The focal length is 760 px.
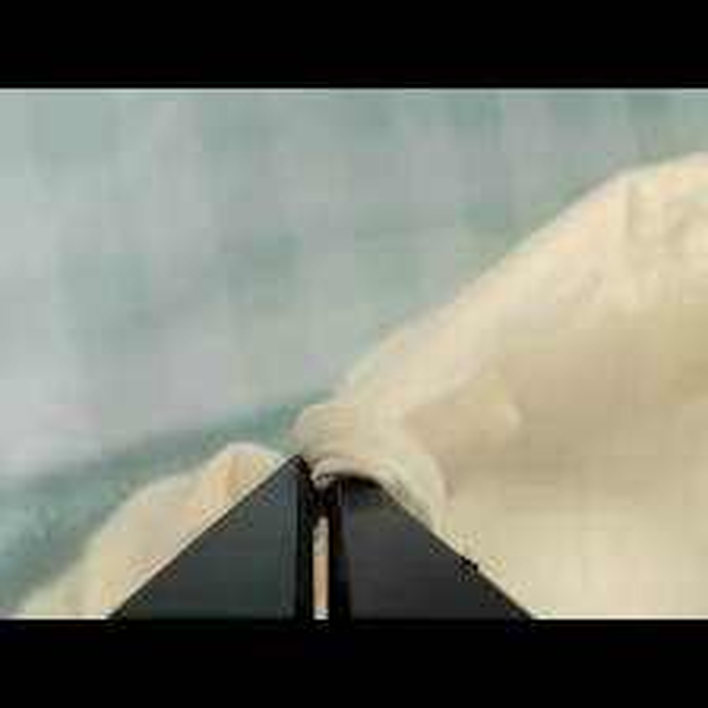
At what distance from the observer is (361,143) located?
412 mm

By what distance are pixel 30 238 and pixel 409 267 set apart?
200mm

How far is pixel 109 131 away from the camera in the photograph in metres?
0.346

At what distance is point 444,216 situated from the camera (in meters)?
0.438

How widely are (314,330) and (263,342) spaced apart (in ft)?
0.098

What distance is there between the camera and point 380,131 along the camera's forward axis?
0.418 metres

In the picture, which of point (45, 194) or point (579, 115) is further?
point (579, 115)

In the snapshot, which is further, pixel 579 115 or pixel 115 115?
pixel 579 115

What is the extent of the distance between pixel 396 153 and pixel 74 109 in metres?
0.173

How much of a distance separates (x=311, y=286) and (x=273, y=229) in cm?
3.5

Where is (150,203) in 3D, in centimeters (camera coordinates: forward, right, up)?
(35.5, -8.4, 7.6)

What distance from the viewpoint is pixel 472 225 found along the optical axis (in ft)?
1.471

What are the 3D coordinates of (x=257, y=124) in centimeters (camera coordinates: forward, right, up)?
(38.2, -3.6, 12.2)

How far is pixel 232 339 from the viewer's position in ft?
1.226

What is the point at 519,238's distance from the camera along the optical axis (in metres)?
0.466

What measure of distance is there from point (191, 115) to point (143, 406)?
5.57 inches

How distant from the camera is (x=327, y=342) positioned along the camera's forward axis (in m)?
0.400

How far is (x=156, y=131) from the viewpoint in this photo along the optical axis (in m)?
0.357

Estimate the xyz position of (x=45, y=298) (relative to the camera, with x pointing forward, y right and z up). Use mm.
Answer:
(332, -124, 30)

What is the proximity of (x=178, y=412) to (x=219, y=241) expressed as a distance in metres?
0.086
